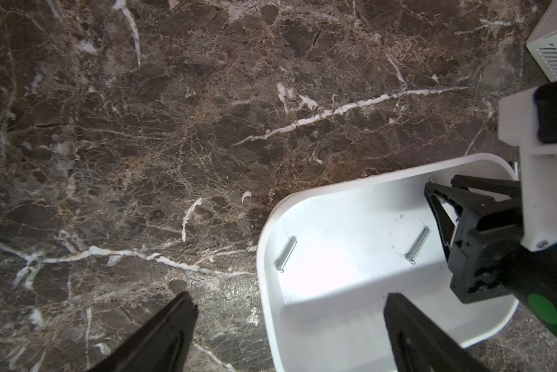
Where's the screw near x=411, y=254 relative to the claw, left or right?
Right.
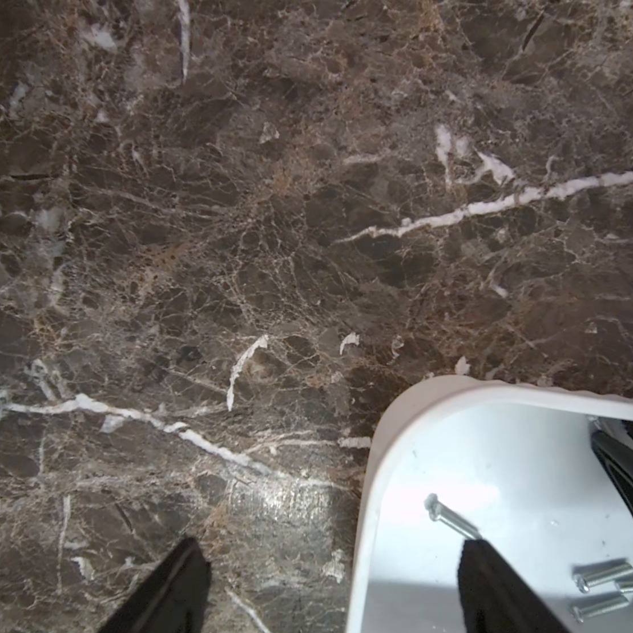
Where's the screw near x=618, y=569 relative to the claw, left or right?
Right.
